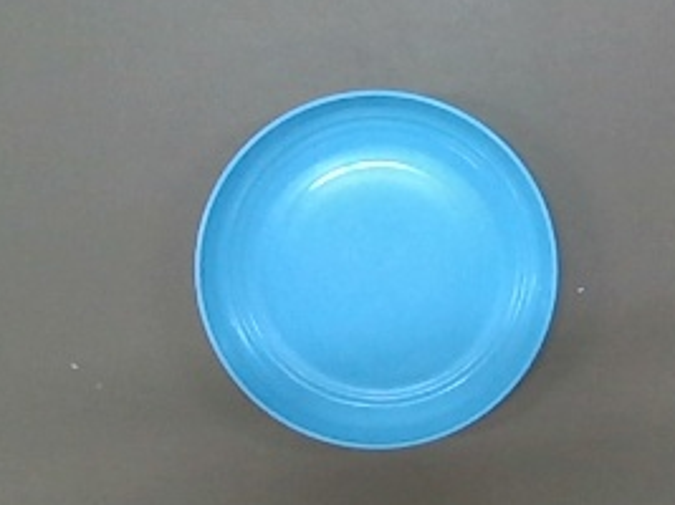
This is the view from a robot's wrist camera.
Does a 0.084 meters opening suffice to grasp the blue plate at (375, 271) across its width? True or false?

False.

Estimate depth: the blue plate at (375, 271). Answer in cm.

It's 55.2 centimeters away.

